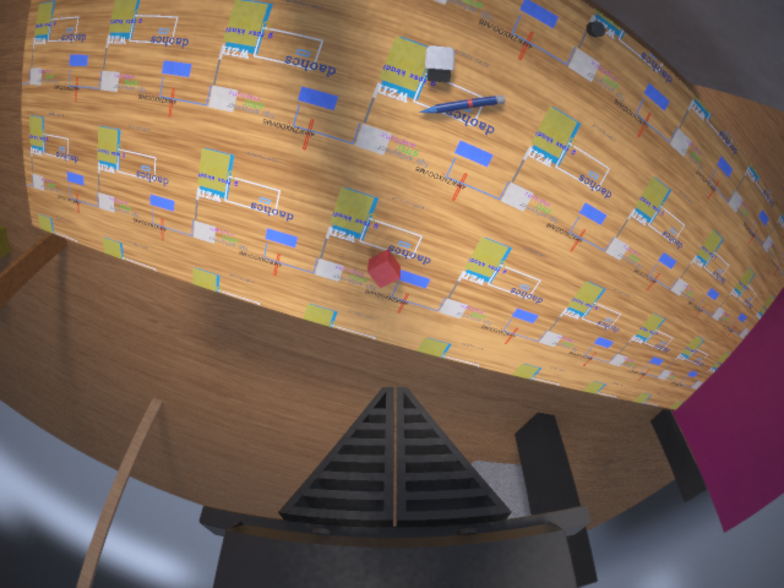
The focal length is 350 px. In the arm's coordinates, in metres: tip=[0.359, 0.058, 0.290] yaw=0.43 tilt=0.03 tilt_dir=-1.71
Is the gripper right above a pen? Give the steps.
Pen: at (466, 104)
Where the gripper would land: (397, 161)
Offset right in the picture ≈ 0.070 m
Offset up in the picture ≈ 0.066 m
Picture right, in the arm's axes = (cos(yaw), sin(yaw)) = (cos(0.43), sin(0.43)) = (0.909, 0.417)
Picture up, in the arm's axes = (-sin(yaw), cos(yaw)) = (-0.417, 0.909)
Move = offset right × picture right + offset up × picture up = 0.070 × (0.909, 0.417) + 0.066 × (-0.417, 0.909) = (0.036, 0.089) m
Goal = tip + move = (0.359, 0.058) + (0.036, 0.089) = (0.395, 0.147) m
Distance to move = √(0.036² + 0.089²) = 0.096 m
Lined up (within 0.02 m)? 0.096 ≥ 0.02, so no
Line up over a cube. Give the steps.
Cube: at (384, 268)
Where the gripper would land: (397, 161)
Offset right in the picture ≈ -0.017 m
Offset up in the picture ≈ -0.123 m
Picture right, in the arm's axes = (cos(yaw), sin(yaw)) = (cos(0.43), sin(0.43)) = (0.909, 0.417)
Picture up, in the arm's axes = (-sin(yaw), cos(yaw)) = (-0.417, 0.909)
Move = offset right × picture right + offset up × picture up = -0.017 × (0.909, 0.417) + (-0.123) × (-0.417, 0.909) = (0.036, -0.119) m
Goal = tip + move = (0.359, 0.058) + (0.036, -0.119) = (0.395, -0.061) m
Distance to move = √(0.036² + (-0.119)²) = 0.124 m
Lined up before the move (within 0.02 m)? 0.124 ≥ 0.02, so no
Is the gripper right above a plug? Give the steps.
Plug: at (439, 63)
Where the gripper would land: (397, 161)
Offset right in the picture ≈ 0.041 m
Offset up in the picture ≈ 0.109 m
Picture right, in the arm's axes = (cos(yaw), sin(yaw)) = (cos(0.43), sin(0.43)) = (0.909, 0.417)
Picture up, in the arm's axes = (-sin(yaw), cos(yaw)) = (-0.417, 0.909)
Move = offset right × picture right + offset up × picture up = 0.041 × (0.909, 0.417) + 0.109 × (-0.417, 0.909) = (-0.008, 0.116) m
Goal = tip + move = (0.359, 0.058) + (-0.008, 0.116) = (0.351, 0.174) m
Distance to move = √((-0.008)² + 0.116²) = 0.116 m
Lined up (within 0.02 m)? 0.116 ≥ 0.02, so no
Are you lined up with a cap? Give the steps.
Cap: at (595, 28)
Where the gripper would land: (397, 161)
Offset right in the picture ≈ 0.209 m
Offset up in the picture ≈ 0.173 m
Picture right, in the arm's axes = (cos(yaw), sin(yaw)) = (cos(0.43), sin(0.43)) = (0.909, 0.417)
Picture up, in the arm's axes = (-sin(yaw), cos(yaw)) = (-0.417, 0.909)
Move = offset right × picture right + offset up × picture up = 0.209 × (0.909, 0.417) + 0.173 × (-0.417, 0.909) = (0.118, 0.244) m
Goal = tip + move = (0.359, 0.058) + (0.118, 0.244) = (0.477, 0.302) m
Distance to move = √(0.118² + 0.244²) = 0.271 m
Lined up (within 0.02 m)? 0.271 ≥ 0.02, so no
